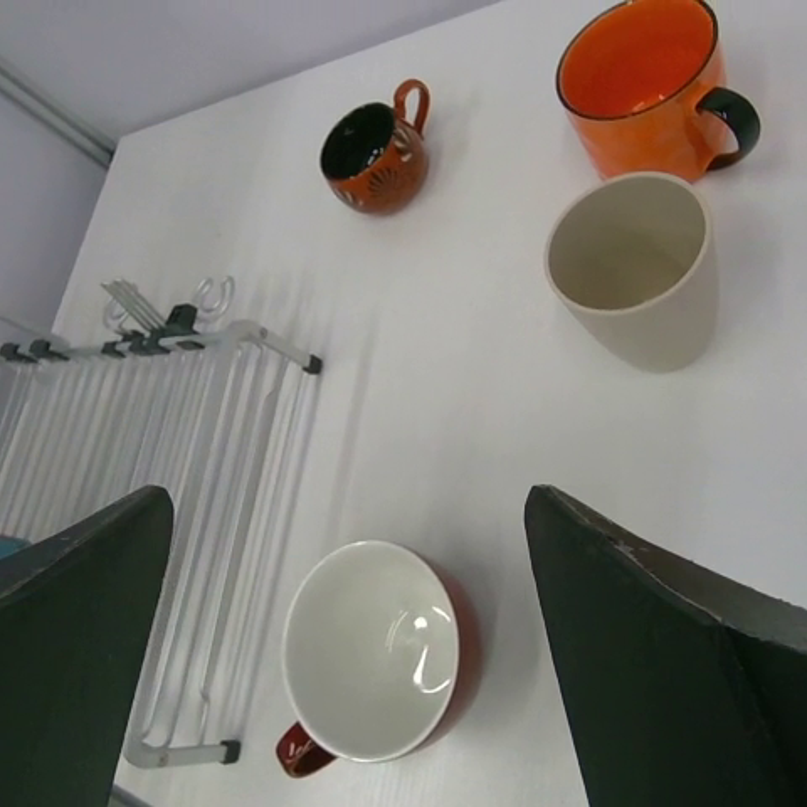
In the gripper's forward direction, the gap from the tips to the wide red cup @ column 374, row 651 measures 6.7 centimetres.
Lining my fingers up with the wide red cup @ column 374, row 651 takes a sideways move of 1.1 centimetres to the right.
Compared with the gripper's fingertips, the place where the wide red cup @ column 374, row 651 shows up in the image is lower.
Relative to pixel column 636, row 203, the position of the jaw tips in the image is lower.
